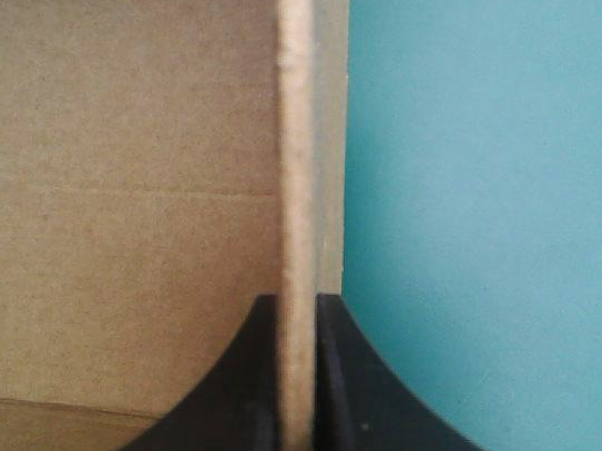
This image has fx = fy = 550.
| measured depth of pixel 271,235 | 0.177 meters |
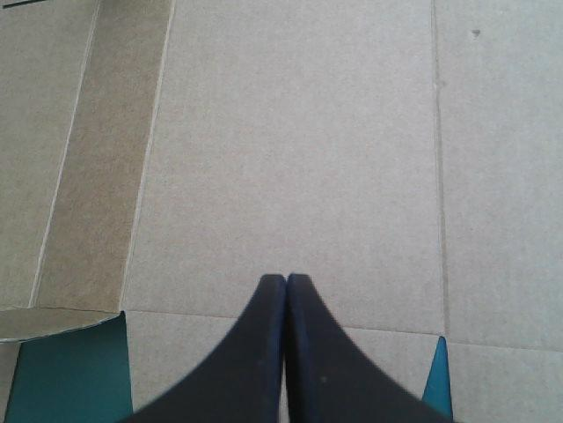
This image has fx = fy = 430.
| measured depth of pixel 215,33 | 0.340 meters |
